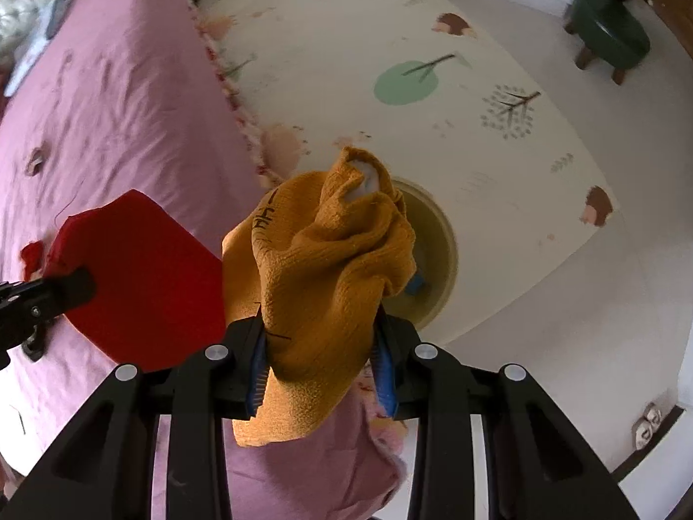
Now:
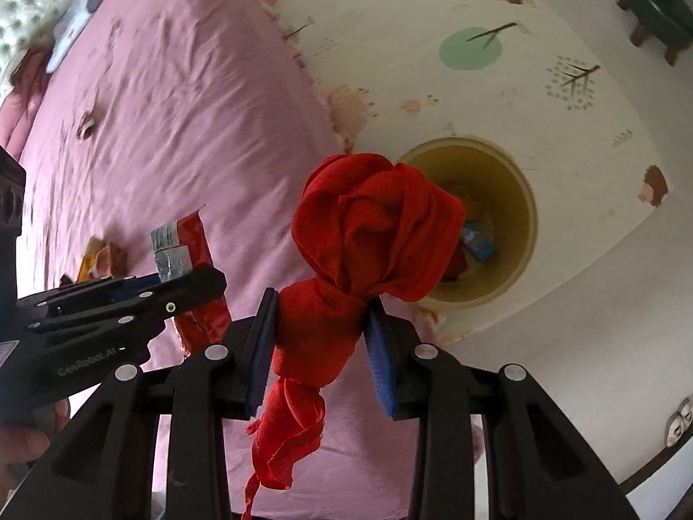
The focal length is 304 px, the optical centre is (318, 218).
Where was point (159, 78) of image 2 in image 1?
[96, 123]
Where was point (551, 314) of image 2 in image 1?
[489, 339]
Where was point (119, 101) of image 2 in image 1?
[62, 142]
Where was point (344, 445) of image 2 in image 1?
[253, 471]
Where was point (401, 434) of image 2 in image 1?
[308, 461]
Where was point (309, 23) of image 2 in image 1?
[251, 59]
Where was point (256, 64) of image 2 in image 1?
[178, 115]
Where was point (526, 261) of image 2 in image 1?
[446, 296]
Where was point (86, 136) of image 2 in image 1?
[35, 173]
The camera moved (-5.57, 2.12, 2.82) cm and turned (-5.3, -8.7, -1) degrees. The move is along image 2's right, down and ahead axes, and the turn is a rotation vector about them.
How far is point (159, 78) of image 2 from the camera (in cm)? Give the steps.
Same point in image 1: (96, 123)
Lens distortion: too large to triangulate
Estimated depth ≈ 41.8 cm
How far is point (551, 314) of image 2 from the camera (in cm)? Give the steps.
Same point in image 1: (489, 339)
Lens distortion: too large to triangulate
Estimated depth ≈ 57.1 cm
